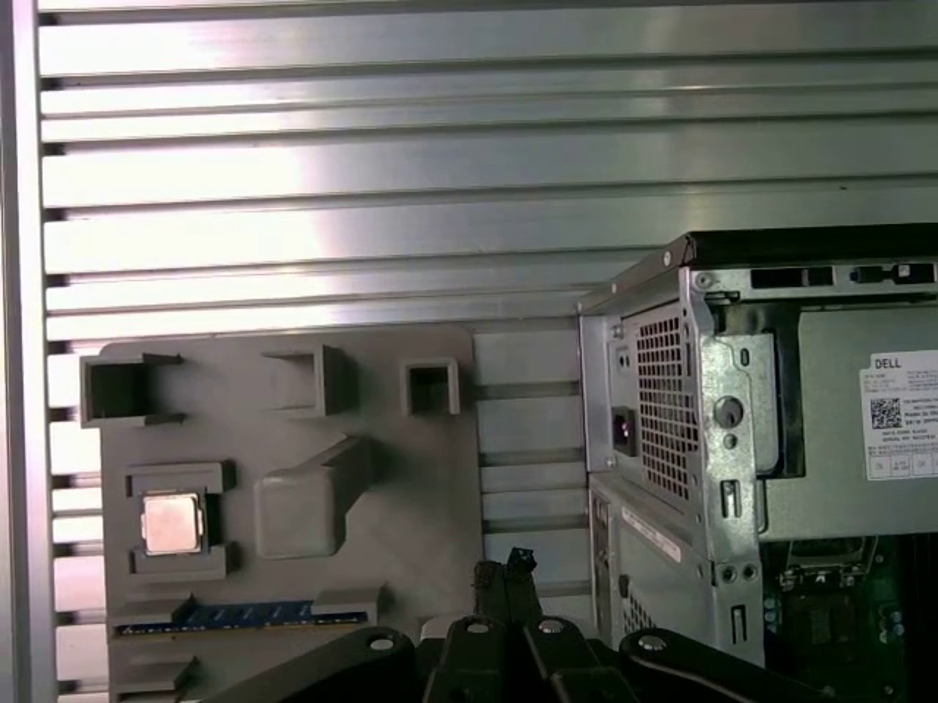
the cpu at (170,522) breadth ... 3.2 cm
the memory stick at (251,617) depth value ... 32.0 cm
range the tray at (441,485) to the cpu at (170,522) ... 15.4 cm
